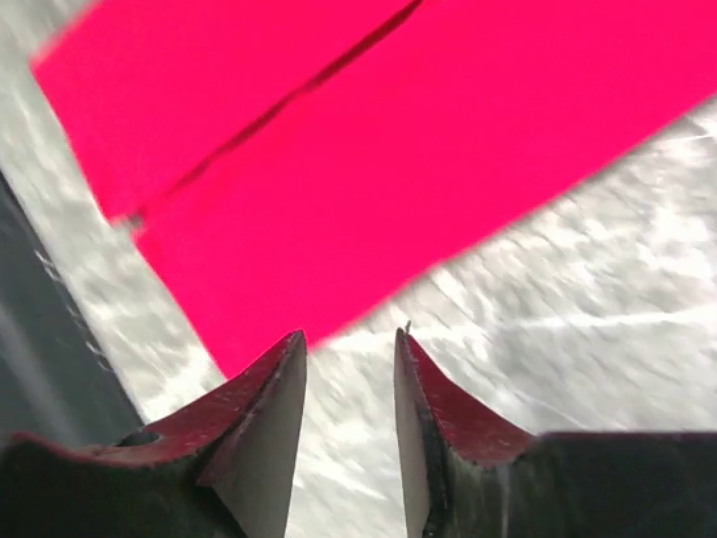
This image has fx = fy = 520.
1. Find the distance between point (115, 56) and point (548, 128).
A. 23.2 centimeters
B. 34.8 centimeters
A.
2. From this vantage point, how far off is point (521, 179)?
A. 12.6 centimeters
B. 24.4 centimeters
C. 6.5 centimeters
B.
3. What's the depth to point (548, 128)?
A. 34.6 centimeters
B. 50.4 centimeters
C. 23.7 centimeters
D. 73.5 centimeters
C.
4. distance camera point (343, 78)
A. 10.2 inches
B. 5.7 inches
A.
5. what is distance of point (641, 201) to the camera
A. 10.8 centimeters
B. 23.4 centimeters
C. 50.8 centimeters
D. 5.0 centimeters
B.
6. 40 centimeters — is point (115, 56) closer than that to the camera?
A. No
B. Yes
B.
